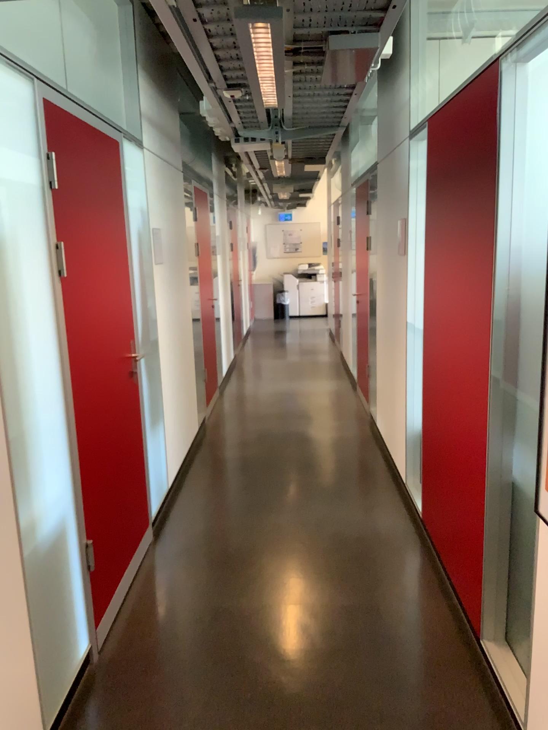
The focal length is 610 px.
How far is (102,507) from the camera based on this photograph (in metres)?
2.56

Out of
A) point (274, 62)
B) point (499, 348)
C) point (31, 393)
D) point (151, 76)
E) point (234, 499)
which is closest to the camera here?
point (31, 393)

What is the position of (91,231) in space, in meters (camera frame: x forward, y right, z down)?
(2.52, -0.75, -0.52)

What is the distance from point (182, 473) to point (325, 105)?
259cm

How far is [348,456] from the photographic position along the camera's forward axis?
14.8 ft

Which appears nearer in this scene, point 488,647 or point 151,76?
point 488,647

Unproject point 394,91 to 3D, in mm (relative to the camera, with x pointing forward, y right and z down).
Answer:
(3889, 773, -1698)

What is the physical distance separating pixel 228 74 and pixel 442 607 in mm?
2493

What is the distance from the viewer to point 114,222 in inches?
112

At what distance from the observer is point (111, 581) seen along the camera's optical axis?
2.65m

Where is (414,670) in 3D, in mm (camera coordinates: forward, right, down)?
(2277, 527, 1171)

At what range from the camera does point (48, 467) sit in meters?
2.01

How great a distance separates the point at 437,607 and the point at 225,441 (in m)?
2.58

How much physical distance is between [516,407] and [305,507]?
1898mm

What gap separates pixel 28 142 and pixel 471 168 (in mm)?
1549

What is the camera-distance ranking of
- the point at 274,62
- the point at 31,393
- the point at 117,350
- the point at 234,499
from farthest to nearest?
the point at 234,499 → the point at 117,350 → the point at 274,62 → the point at 31,393

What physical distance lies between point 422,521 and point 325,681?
1325 millimetres

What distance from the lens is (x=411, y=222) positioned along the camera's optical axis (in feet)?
11.4

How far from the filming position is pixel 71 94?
3334 mm

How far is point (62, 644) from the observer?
209 cm

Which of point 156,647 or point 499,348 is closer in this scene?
point 499,348

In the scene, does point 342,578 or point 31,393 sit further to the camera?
point 342,578

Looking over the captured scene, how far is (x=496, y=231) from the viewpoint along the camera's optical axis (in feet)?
6.77
